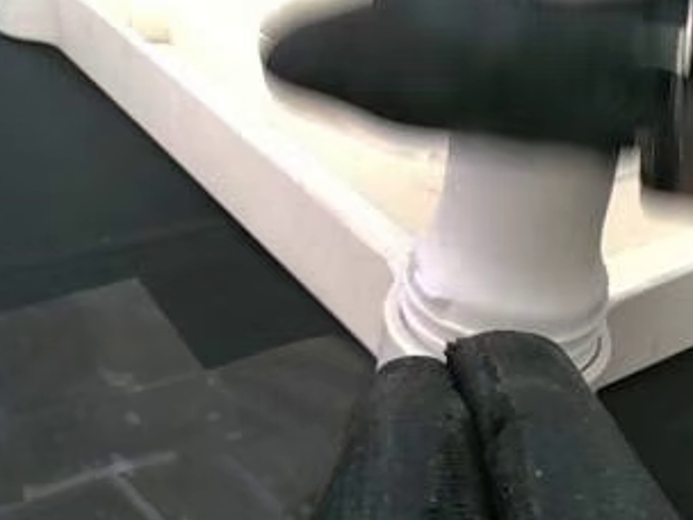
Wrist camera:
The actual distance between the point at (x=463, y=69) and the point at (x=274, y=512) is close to 0.108 m.
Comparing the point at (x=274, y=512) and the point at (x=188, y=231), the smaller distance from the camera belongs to the point at (x=274, y=512).
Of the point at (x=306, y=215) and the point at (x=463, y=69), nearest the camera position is the point at (x=463, y=69).
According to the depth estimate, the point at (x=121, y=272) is 0.285 m from the camera.
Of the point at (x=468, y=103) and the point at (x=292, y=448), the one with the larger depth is the point at (x=292, y=448).
